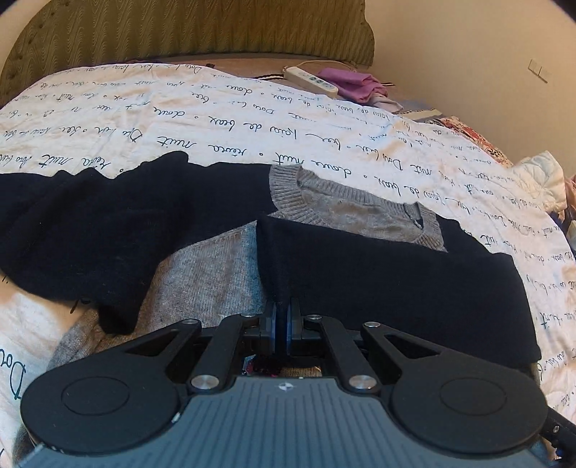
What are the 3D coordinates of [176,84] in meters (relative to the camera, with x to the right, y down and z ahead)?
(-0.178, -0.264, 0.366)

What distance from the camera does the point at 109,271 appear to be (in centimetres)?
12.4

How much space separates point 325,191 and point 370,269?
103mm

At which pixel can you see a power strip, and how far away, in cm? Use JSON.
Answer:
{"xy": [311, 81], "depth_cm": 66.2}

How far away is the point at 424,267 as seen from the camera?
20.6 cm

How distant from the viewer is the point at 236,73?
0.660 metres

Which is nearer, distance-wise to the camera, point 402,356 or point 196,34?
point 402,356

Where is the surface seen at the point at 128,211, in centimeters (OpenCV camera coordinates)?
(-10.5, -2.1, 15.9)

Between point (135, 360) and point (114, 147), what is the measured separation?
10.17 inches

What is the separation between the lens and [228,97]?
1.215 ft

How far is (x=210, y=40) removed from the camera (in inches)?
28.63

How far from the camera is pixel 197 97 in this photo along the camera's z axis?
1.135ft

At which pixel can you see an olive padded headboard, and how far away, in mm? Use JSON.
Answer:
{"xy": [179, 32], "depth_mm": 623}

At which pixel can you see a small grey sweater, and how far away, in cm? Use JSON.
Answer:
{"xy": [215, 273], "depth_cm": 16.9}

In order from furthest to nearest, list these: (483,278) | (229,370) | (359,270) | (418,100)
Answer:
(418,100), (483,278), (359,270), (229,370)

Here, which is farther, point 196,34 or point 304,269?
point 196,34

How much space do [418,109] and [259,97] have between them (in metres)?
0.956

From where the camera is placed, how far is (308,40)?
1.054 meters

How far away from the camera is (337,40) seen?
1179 millimetres

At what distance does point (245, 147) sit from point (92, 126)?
202 mm
